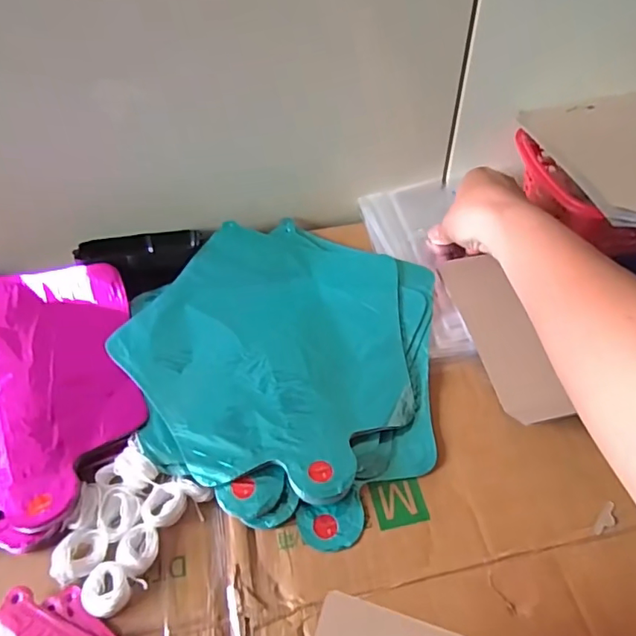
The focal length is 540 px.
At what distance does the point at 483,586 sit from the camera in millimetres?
318

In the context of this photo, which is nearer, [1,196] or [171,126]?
[1,196]

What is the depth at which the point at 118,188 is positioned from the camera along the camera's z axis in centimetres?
59.5

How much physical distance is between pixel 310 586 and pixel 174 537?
0.305 ft

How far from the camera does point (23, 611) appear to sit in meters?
0.30

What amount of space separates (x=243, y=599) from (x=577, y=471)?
0.23 metres

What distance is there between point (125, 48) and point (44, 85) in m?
0.15

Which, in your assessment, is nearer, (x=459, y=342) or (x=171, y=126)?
(x=459, y=342)

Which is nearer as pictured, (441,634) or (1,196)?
(441,634)

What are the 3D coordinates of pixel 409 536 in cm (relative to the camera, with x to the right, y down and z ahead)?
(5.7, 13.7, 33.6)

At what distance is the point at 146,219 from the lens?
1.965ft

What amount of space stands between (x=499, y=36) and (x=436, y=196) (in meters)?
0.15

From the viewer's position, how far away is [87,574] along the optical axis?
0.33 m

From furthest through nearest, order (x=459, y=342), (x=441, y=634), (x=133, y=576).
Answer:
(x=459, y=342), (x=133, y=576), (x=441, y=634)

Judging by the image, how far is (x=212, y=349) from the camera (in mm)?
425

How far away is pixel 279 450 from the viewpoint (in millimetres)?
355

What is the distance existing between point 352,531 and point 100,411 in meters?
0.20

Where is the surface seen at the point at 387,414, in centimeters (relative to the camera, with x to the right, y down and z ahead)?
(5.0, 6.9, 38.3)

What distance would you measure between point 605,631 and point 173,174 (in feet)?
1.93

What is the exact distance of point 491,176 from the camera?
0.43 metres

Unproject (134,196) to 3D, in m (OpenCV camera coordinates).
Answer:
(-0.206, -0.136, 0.601)

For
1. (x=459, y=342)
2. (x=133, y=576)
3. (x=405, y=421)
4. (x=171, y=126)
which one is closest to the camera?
(x=133, y=576)

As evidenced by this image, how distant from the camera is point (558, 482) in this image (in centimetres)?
35.7
